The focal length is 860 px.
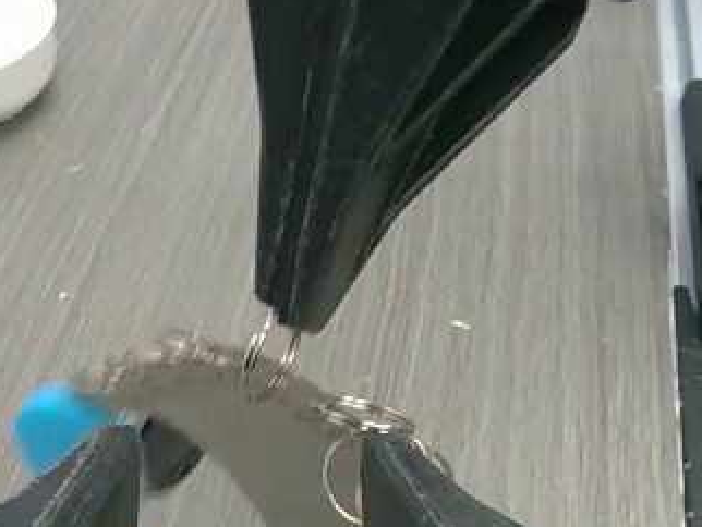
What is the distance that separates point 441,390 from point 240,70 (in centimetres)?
26.2

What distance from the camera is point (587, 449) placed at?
0.36 m

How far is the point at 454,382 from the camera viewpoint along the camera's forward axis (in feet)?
1.26

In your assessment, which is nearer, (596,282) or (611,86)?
(596,282)

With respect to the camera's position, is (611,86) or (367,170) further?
(611,86)

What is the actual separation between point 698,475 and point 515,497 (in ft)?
0.25

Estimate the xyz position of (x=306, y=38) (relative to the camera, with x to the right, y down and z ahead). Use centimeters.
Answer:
(-0.7, -3.2, 12.7)

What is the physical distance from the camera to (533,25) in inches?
6.47

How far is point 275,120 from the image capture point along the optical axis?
13.7cm

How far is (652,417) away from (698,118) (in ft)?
0.65

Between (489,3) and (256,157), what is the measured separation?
0.35 m

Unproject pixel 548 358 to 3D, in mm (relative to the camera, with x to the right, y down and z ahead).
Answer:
(88, 43, 393)

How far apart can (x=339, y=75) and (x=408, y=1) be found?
1.6cm

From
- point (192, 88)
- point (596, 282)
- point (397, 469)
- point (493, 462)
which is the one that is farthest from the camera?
point (192, 88)

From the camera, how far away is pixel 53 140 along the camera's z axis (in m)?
0.49

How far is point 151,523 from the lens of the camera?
0.33 meters

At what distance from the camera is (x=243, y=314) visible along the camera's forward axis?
0.41 metres

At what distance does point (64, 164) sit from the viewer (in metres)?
0.48

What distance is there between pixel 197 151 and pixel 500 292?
0.621ft

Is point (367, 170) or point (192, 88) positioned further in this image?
point (192, 88)

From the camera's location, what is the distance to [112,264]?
427mm

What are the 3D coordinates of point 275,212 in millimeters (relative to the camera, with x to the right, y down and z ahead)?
(-13, -9, 147)

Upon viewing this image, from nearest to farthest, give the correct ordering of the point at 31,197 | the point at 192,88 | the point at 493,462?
the point at 493,462 → the point at 31,197 → the point at 192,88
